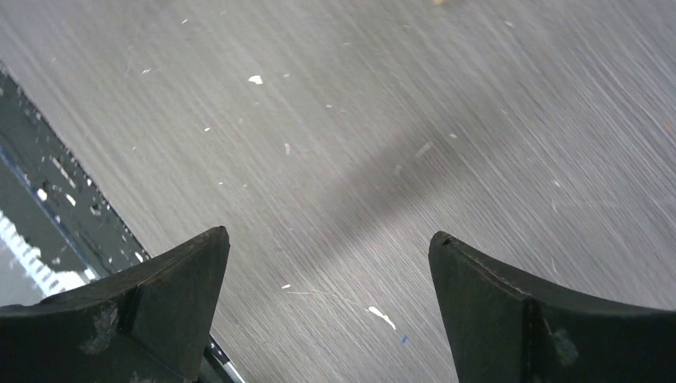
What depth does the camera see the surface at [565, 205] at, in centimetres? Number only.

26.5

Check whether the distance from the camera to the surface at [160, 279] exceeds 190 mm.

No.

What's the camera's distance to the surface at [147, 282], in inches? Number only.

3.5

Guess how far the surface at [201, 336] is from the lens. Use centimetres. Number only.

12.0

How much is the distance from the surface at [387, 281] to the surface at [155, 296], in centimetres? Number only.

23.3

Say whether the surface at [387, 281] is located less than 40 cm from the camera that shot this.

Yes.

